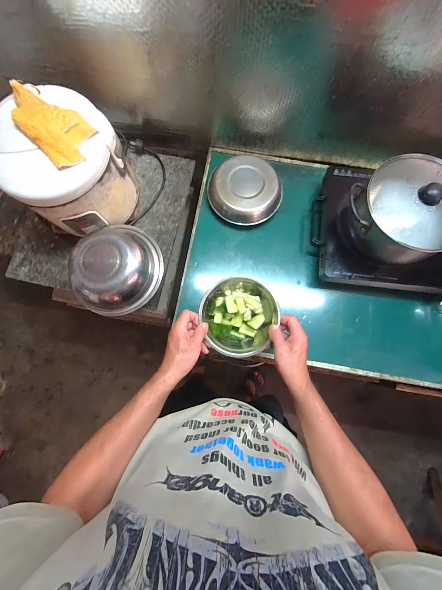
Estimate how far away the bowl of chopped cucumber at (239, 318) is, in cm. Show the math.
Endpoints: (239, 277), (239, 360)
Actual size: about 17.7 cm
Size in pixels = 360 - 277 = 83 px
Focal length: about 240 px
Depth = focal length * actual size / size in pixels = 240 * 17.7 / 83 = 51.2 cm
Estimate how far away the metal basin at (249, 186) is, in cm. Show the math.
Endpoints: (207, 190), (282, 190)
Actual size: about 20.8 cm
Size in pixels = 282 - 207 = 75 px
Depth = focal length * actual size / size in pixels = 240 * 20.8 / 75 = 66.6 cm
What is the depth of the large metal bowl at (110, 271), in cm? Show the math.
Endpoints: (68, 270), (164, 270)
Actual size: about 22.8 cm
Size in pixels = 164 - 68 = 96 px
Depth = focal length * actual size / size in pixels = 240 * 22.8 / 96 = 57.0 cm
